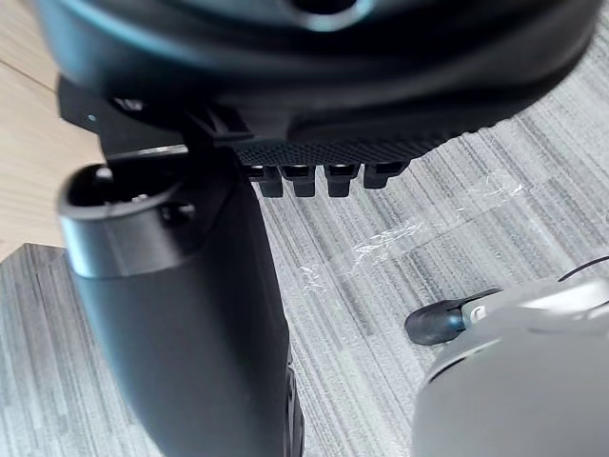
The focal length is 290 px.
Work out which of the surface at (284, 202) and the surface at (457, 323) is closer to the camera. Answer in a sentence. That would be the surface at (457, 323).
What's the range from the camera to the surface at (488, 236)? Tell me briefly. Approximately 0.563m.
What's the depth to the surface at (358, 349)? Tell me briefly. 0.603m, roughly.
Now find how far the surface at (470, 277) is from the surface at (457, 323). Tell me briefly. Best guess: 0.129m.
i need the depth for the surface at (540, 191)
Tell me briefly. About 0.549m from the camera.
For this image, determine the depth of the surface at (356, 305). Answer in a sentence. I'd say 0.618m.
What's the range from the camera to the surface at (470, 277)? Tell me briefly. Roughly 0.561m from the viewpoint.
